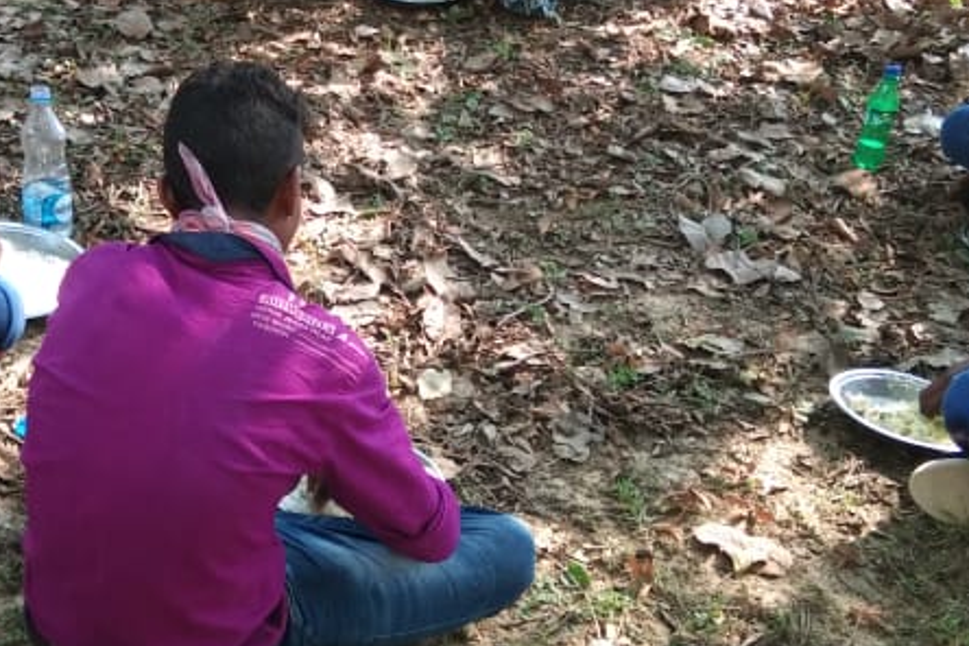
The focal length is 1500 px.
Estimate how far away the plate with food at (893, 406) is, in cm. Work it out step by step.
Endpoints: (828, 397), (949, 436)
Physical span: about 32.9 cm
Span in the image = sqrt((949 - 828)^2 + (436 - 397)^2) = 127 px
Distance from the camera = focal length * physical span / span in the image = 1500 * 32.9 / 127 = 388.6 cm
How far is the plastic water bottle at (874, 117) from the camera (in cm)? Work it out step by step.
Endpoints: (893, 63), (865, 173)
Physical span: about 38.0 cm
Span in the image = sqrt((893 - 865)^2 + (173 - 63)^2) = 114 px
Distance from the camera = focal length * physical span / span in the image = 1500 * 38.0 / 114 = 500.0 cm
